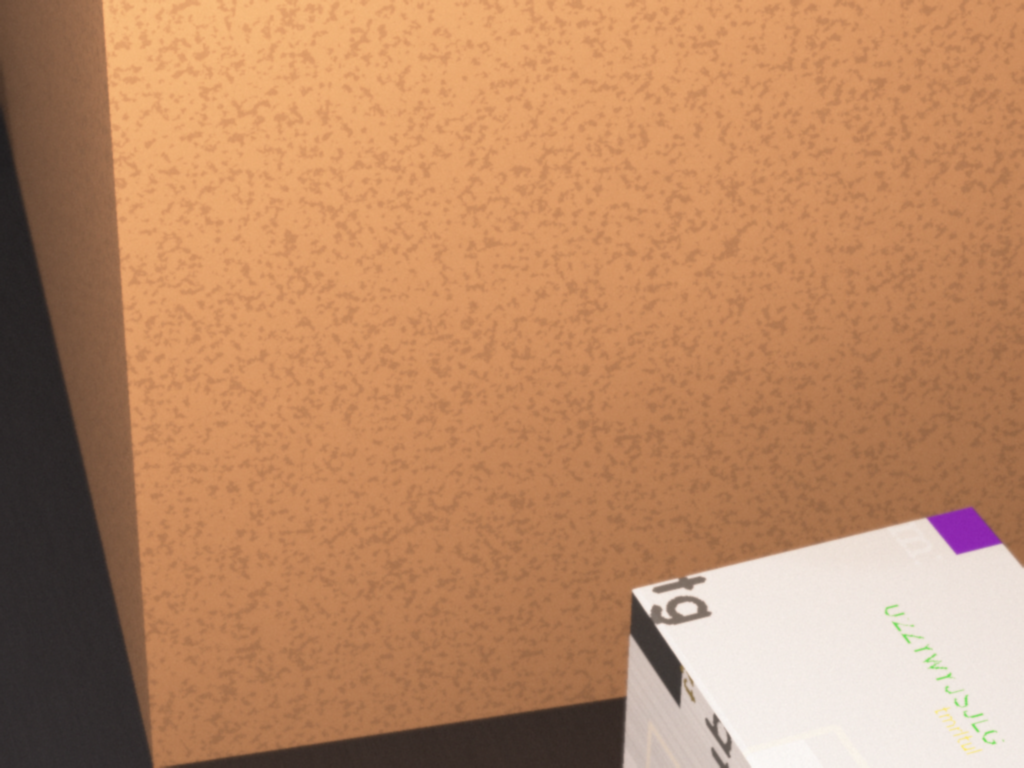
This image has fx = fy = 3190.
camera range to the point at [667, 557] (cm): 62
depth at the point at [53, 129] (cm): 66
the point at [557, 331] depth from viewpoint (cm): 58
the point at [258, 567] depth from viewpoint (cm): 59
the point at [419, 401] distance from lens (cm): 58
